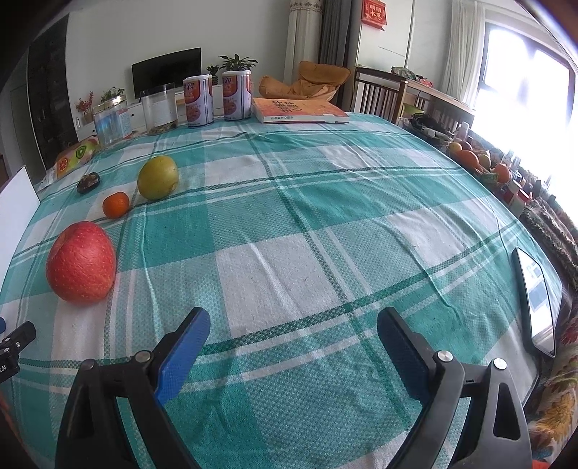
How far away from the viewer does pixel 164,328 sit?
Approx. 12.3 centimeters
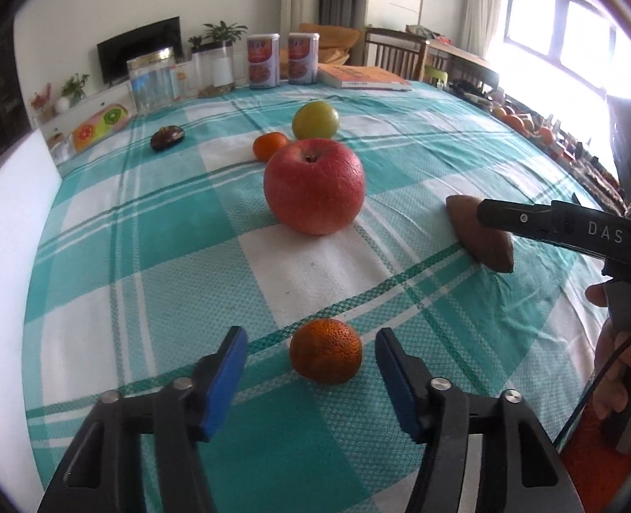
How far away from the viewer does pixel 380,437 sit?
Approx. 10.0 centimeters
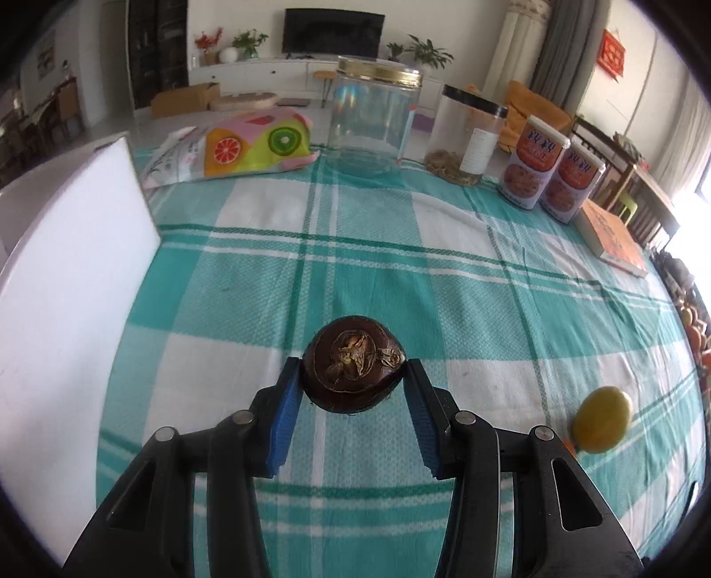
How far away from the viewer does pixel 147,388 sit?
Approx. 12.2 centimeters
